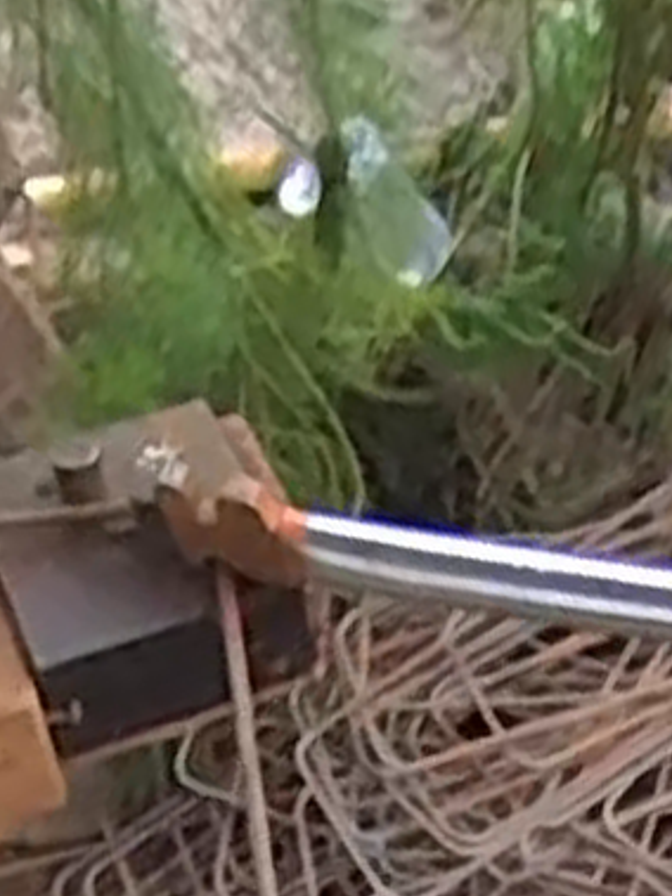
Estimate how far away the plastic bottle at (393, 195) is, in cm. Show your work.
Edges: (341, 128), (444, 269)
Real size ≈ 13.0 cm
Apparent size = √((444 − 341)² + (269 − 128)²) = 175 px
Focal length ≈ 1870 px
Depth = focal length × real size / apparent size = 1870 × 13.0 / 175 = 138.9 cm
